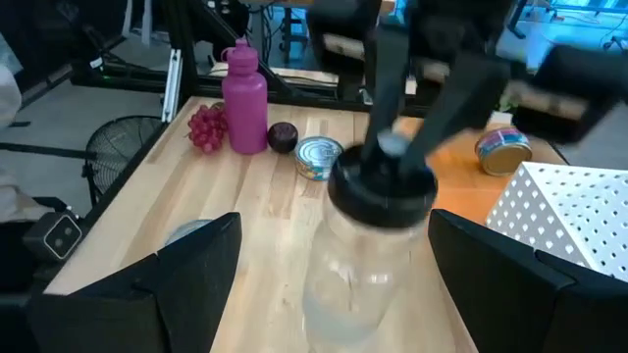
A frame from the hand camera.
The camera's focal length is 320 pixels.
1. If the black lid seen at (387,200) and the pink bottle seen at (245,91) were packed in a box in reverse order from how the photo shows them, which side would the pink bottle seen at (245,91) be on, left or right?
right
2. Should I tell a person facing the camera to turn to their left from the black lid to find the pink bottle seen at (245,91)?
no
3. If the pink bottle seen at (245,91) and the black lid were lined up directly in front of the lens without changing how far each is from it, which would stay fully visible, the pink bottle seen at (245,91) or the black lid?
the black lid
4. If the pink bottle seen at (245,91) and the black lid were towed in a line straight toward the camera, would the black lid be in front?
yes
